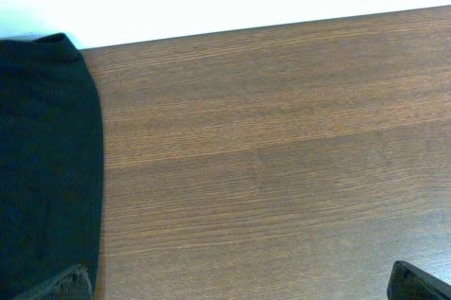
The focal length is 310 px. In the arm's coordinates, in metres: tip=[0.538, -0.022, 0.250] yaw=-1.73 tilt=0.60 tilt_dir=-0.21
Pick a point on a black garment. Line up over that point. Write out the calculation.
Black garment: pixel (21, 127)
Going straight down, the gripper lands at: (232, 232)
Error right in the image: about -0.241 m
Error up in the image: about 0.115 m
Image right, in the arm's axes = (cos(yaw), sin(yaw)) = (cos(-1.73), sin(-1.73)) = (-0.159, -0.987)
Image up, in the arm's axes = (-sin(yaw), cos(yaw)) = (0.987, -0.159)
Move = error right * image right + error up * image up = -0.241 * (-0.159, -0.987) + 0.115 * (0.987, -0.159) = (0.152, 0.220) m
Target = tip + move = (0.538, -0.022) + (0.152, 0.220) = (0.690, 0.198) m
Length of the move = sqrt(0.152^2 + 0.220^2) = 0.267 m
Lined up before moving (within 0.02 m)? 0.267 >= 0.02, so no
